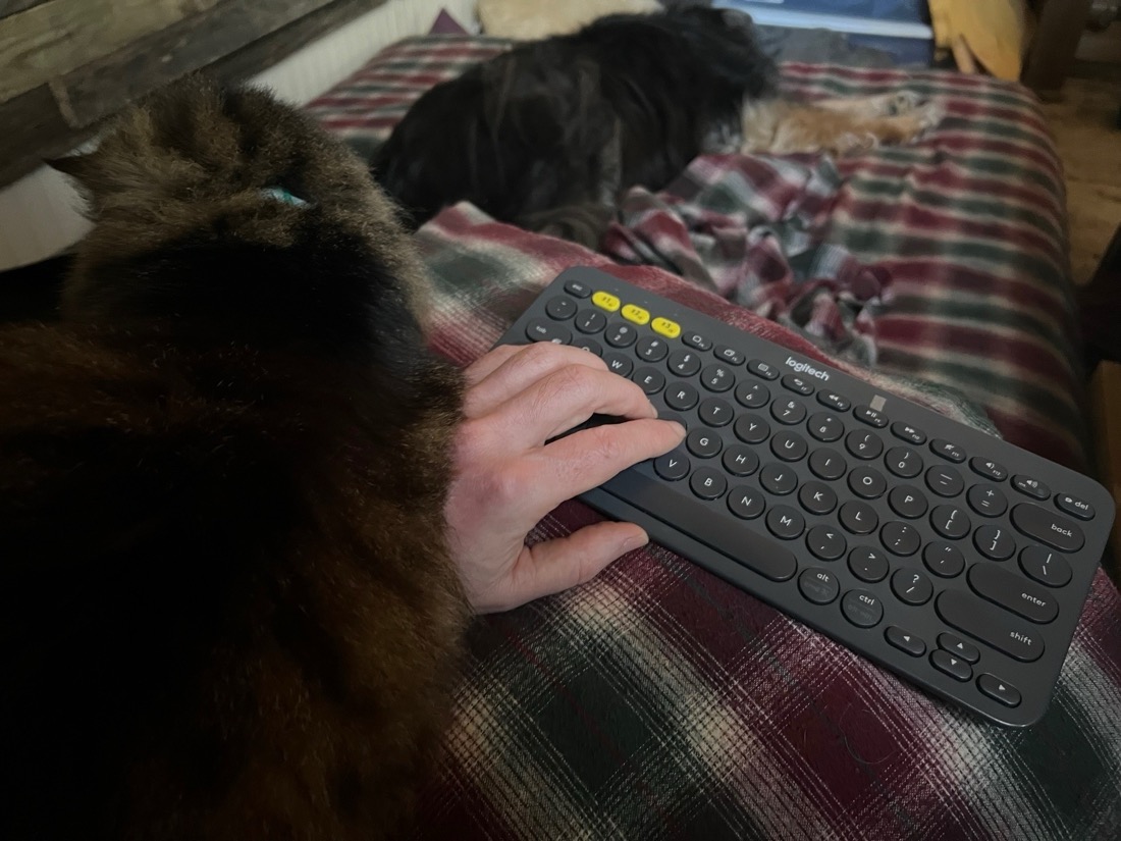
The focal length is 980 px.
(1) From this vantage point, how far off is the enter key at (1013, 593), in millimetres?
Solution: 349 millimetres.
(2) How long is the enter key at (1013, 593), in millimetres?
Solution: 35 millimetres.
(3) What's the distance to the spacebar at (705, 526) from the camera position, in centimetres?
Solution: 37.8 centimetres.
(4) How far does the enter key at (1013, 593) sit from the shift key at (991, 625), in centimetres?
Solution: 1.6 centimetres.
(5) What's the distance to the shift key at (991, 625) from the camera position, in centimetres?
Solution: 34.2 centimetres.
